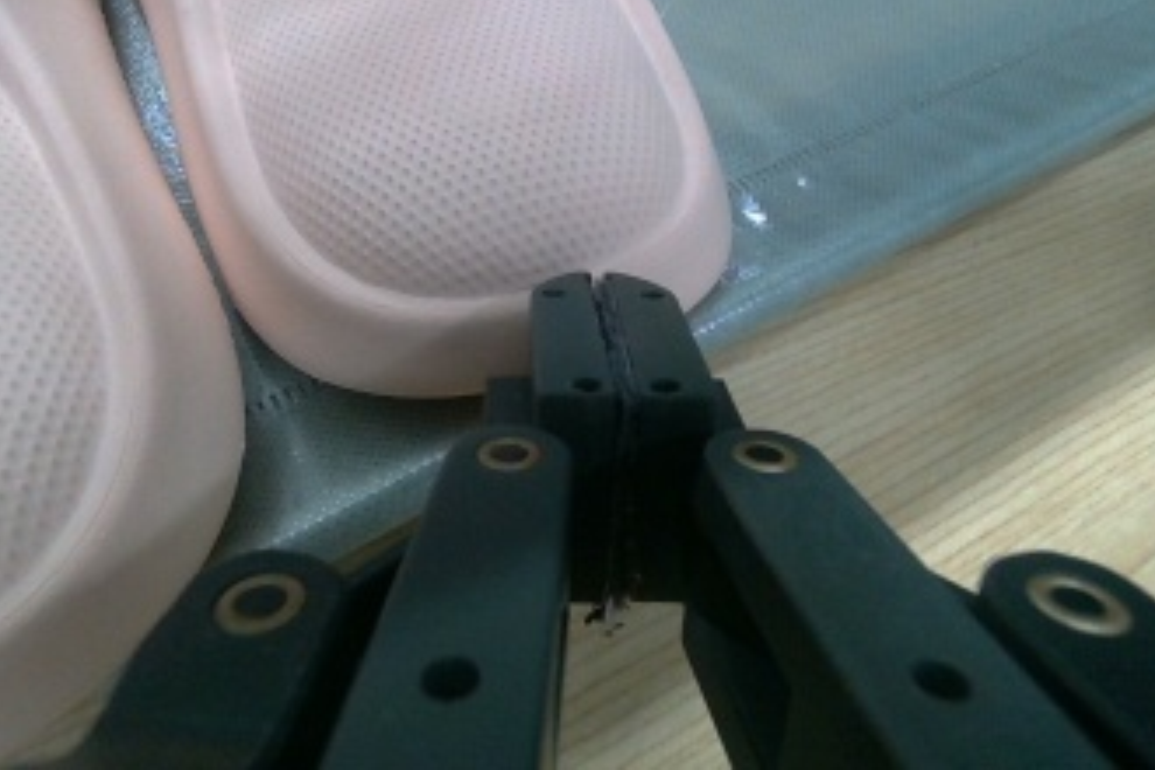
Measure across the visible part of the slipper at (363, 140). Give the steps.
Actual size ≈ 8.3 cm
Edge pixels: (193, 192), (669, 48)
Size in pixels = √((669 - 193)² + (192 - 48)²) = 497 px
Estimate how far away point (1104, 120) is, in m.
0.170
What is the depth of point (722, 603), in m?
0.074
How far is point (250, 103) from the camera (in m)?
0.117
